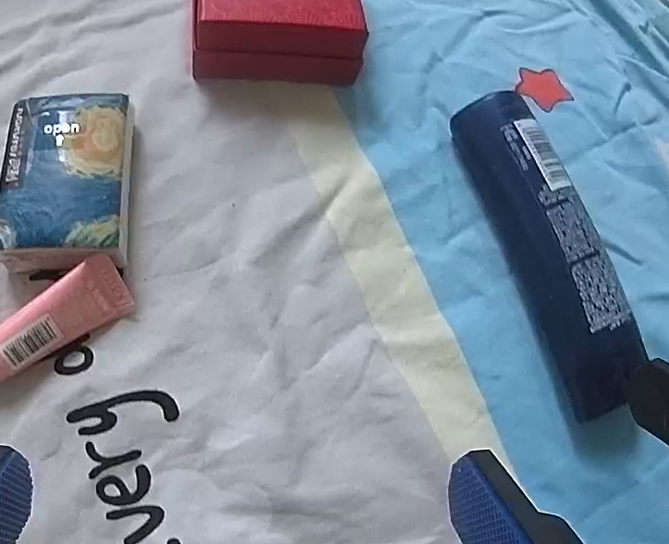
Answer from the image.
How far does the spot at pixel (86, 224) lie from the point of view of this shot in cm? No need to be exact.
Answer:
~17 centimeters
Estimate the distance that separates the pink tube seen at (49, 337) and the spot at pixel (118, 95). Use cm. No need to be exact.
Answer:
~9 centimeters
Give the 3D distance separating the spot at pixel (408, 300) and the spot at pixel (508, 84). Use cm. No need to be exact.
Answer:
~13 centimeters
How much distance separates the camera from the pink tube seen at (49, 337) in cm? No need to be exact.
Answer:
~17 centimeters
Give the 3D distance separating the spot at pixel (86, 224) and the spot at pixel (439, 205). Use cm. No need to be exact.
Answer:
~14 centimeters
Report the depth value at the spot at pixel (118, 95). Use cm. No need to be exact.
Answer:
~19 centimeters
